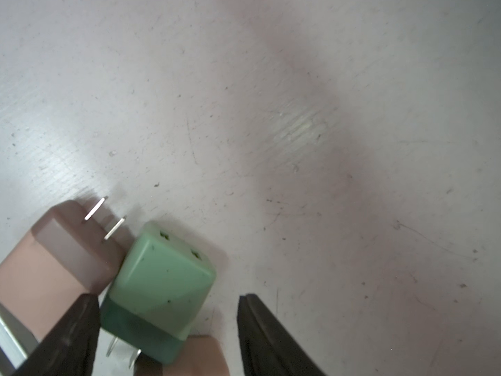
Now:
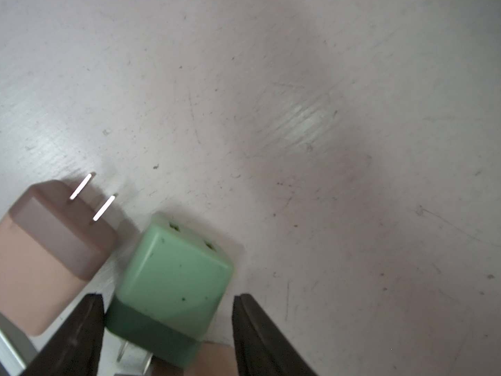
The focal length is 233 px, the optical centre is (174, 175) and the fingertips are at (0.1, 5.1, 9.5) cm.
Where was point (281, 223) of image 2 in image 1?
[270, 236]
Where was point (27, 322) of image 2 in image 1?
[42, 330]
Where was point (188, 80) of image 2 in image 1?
[186, 107]
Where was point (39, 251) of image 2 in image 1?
[56, 266]
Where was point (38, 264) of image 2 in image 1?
[55, 278]
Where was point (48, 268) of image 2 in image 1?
[64, 282]
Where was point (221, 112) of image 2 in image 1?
[215, 135]
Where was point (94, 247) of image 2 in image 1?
[104, 263]
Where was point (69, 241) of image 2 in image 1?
[82, 258]
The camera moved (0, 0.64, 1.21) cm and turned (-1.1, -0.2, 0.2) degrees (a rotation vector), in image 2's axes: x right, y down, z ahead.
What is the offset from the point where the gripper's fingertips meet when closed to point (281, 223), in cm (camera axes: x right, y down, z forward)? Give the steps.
In image 1: (270, 236)
Lens distortion: small
Without the rotation = (270, 236) rotated by (1.1, 0.2, -0.2) degrees = (271, 231)
Disparity in x = 271 − 281 = -10 px
Pixels from centre = 271 − 174 = 97 px
Depth = (focal length × move right − pixels from centre × move ahead) ÷ disparity = (233 × 0 − 97 × 1.21) ÷ (-10) = (0 − 117.37) ÷ (-10) = -117.37 ÷ (-10) = 11.7 cm
Right of the camera ≈ 5.4 cm
Down from the camera ≈ 2.2 cm
From the fingertips = (right, down, depth) − fingertips = (5.4, 2.2, 11.7) − (0.1, 5.1, 9.5) = (5.3, -2.9, 2.2) cm
Between the fingers? no
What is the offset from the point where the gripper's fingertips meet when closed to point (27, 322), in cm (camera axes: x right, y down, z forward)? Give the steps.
In image 1: (42, 330)
Lens distortion: small
Without the rotation = (42, 330) rotated by (1.1, 0.2, -0.2) degrees = (45, 324)
Disparity in x = 45 − 27 = 18 px
Pixels from centre = 45 − 174 = -129 px
Depth = (focal length × move right − pixels from centre × move ahead) ÷ disparity = (233 × 0 − (-129) × 1.21) ÷ 18 = (0 − (-156.09)) ÷ 18 = 156.09 ÷ 18 = 8.7 cm
Right of the camera ≈ -5.5 cm
Down from the camera ≈ 5.1 cm
From the fingertips = (right, down, depth) − fingertips = (-5.5, 5.1, 8.7) − (0.1, 5.1, 9.5) = (-5.6, 0.0, -0.8) cm
Between the fingers? no
